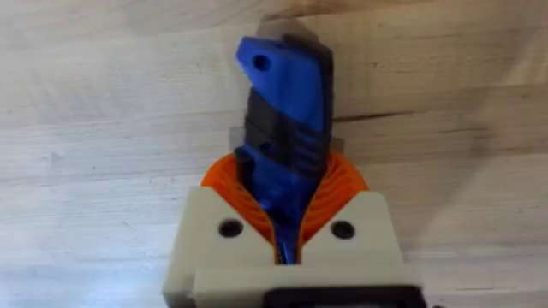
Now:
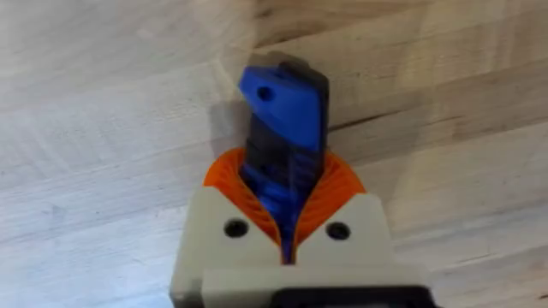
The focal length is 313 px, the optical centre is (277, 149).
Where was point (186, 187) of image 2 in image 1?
[182, 157]
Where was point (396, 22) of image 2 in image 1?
[423, 13]
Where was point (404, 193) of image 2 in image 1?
[408, 203]
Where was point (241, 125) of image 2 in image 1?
[245, 100]
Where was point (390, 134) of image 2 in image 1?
[401, 136]
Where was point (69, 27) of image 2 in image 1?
out of view
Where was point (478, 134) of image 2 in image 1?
[498, 152]
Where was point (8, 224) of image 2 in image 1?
[10, 164]
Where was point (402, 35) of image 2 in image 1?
[429, 28]
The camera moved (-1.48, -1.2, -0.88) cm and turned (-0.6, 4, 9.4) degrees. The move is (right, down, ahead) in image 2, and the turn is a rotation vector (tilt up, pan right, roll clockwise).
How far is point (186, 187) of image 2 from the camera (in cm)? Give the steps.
Match in image 1: (182, 157)
Lens distortion: small
Corrected for the turn = (182, 157) rotated by (0.6, -4, -9.4) degrees = (160, 171)
Parallax in x = 160 - 186 = -26 px
Pixels from centre = 160 - 277 = -117 px
Depth = (focal length × move right - pixels from centre × move ahead) / parallax = (313 × (-1.48) - (-117) × (-0.88)) / (-26) = (-463.24 - 102.96) / (-26) = -566.2 / (-26) = 21.8 cm
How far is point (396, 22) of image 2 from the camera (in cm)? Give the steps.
Match in image 1: (423, 13)
Lens distortion: small
Corrected for the turn = (423, 13) rotated by (0.6, -4, -9.4) degrees = (374, -7)
Parallax in y = -7 - 22 = -29 px
Pixels from centre = -7 - 149 = -156 px
Depth = (focal length × move down - pixels from centre × move ahead) / parallax = (313 × (-1.2) - (-156) × (-0.88)) / (-29) = (-375.6 - 137.28) / (-29) = -512.88 / (-29) = 17.7 cm
